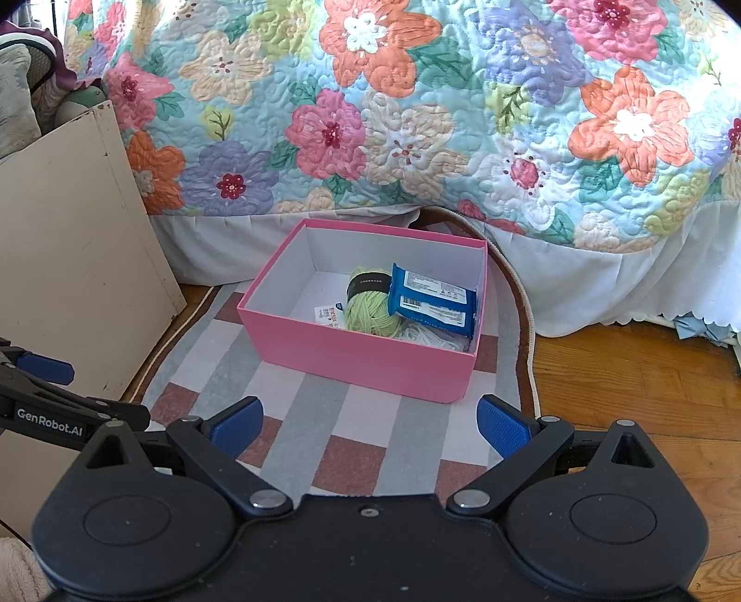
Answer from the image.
The longest measurement of the blue wipes pack at pixel <432, 301> is around 4.8 in.
The distance of the pink box at pixel <361, 360> from the blue wipes pack at pixel <432, 301> is about 5.1 in.
Measured in 3D, the distance from the beige cabinet panel at pixel <75, 260> to the floral quilt at pixel <417, 106> is 18.7 in.
Between the blue wipes pack at pixel <432, 301> and the floral quilt at pixel <417, 106>, the nearer to the camera turns out to be the floral quilt.
